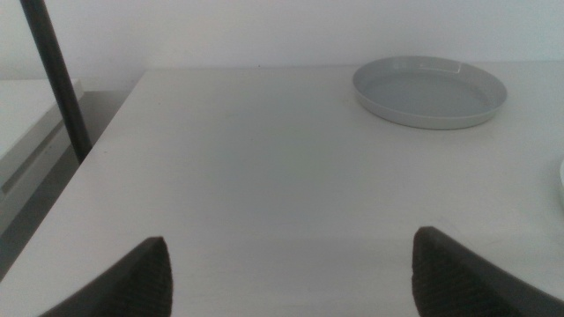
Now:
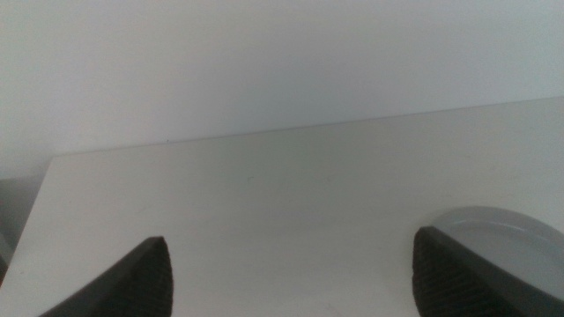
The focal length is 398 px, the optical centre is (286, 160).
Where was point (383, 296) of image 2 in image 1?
[503, 211]
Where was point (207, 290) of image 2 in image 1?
[287, 185]
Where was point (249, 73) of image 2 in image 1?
out of view
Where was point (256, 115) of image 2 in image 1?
[347, 43]
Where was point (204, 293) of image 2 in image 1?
[284, 188]
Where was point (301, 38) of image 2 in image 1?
out of view
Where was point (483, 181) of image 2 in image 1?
out of view
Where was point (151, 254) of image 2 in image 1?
on the gripper
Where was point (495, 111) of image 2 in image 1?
out of view
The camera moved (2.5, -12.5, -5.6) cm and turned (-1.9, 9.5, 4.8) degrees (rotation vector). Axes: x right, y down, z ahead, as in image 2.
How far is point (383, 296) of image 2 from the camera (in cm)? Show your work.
Same point in image 1: (503, 211)
Lens distortion: small
Corrected for the turn = (503, 211) rotated by (1.9, -9.5, -4.8) degrees = (426, 180)
Shift in y = 180 - 296 = -116 px
Pixels from centre = 180 - 160 = 20 px
Depth = (focal length · move down - pixels from centre · move ahead) / shift = (398 · (-12.5) - 20 · (-5.6)) / (-116) = (-4975 - (-112)) / (-116) = -4863 / (-116) = 41.9 cm
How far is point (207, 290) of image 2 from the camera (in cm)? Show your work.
Same point in image 1: (287, 185)
Lens distortion: small
Corrected for the turn = (287, 185) rotated by (1.9, -9.5, -4.8) degrees = (222, 175)
Shift in y = 175 - 290 = -115 px
Pixels from centre = 175 - 160 = 15 px
Depth = (focal length · move down - pixels from centre · move ahead) / shift = (398 · (-12.5) - 15 · (-5.6)) / (-115) = (-4975 - (-84)) / (-115) = -4891 / (-115) = 42.5 cm
